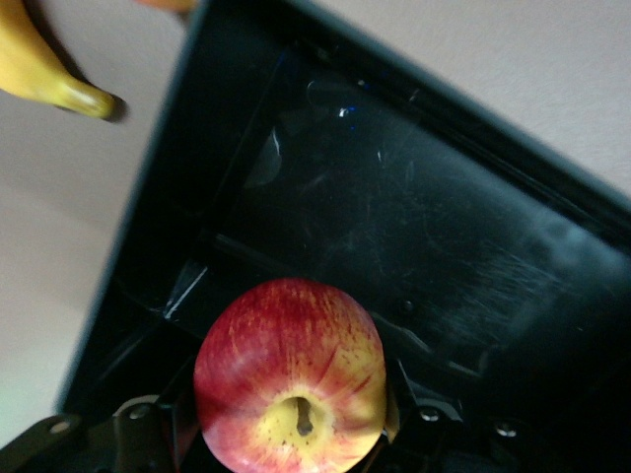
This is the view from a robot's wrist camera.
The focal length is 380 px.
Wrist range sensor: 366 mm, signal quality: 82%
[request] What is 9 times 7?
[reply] 63
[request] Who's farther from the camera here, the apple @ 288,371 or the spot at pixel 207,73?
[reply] The spot at pixel 207,73
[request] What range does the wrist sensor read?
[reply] The wrist sensor reads a range of 366 mm.
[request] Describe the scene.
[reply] A gripper at the bottom of the view has a red and yellow apple between its fingers, over an empty-looking black bin. The bin sits on a pale surface. Part of a banana and a bit of something orange show at the top left.
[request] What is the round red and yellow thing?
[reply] An apple
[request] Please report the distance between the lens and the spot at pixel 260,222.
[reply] 10.3 in
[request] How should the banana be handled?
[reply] Grip it gently, since it bruises easily.
